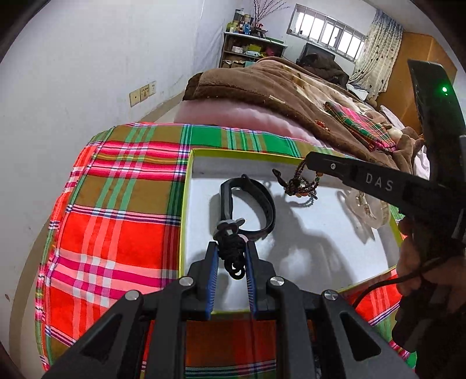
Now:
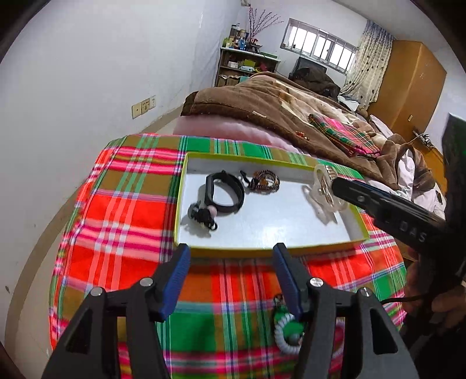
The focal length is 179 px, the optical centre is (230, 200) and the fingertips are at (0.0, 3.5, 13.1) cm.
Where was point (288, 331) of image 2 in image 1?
out of view
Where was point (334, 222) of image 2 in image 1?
[372, 239]
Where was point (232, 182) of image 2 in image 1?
[257, 192]
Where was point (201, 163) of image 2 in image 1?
[212, 163]
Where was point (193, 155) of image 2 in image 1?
[201, 152]
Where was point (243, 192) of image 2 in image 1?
[274, 207]
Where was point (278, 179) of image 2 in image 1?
[315, 185]
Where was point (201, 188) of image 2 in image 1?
[213, 200]
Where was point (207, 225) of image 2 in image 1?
[230, 268]
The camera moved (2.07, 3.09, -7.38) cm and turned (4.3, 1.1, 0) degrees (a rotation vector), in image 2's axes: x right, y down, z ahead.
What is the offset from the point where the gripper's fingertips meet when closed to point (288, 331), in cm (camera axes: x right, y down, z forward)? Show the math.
Match in image 1: out of view, so can't triangulate
Depth ≈ 14.6 cm
Right of the camera ≈ 6.2 cm
Down from the camera ≈ 13.9 cm
Offset = (right, down, depth) - fingertips = (6.2, 13.9, 14.6) - (0.0, 3.5, 13.1) = (6.2, 10.4, 1.5) cm
Is that point where the fingertips would close? no
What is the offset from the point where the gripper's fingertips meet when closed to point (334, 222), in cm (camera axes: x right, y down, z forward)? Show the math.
Match in image 1: (372, 239)
Lens distortion: too large to triangulate
Depth ≈ 26.1 cm
Right of the camera ≈ 17.4 cm
Down from the camera ≈ 3.7 cm
Offset = (right, down, depth) - fingertips = (17.4, 3.7, 26.1) - (0.0, 3.5, 13.1) = (17.4, 0.2, 13.0) cm
Is that point where the fingertips would close? no
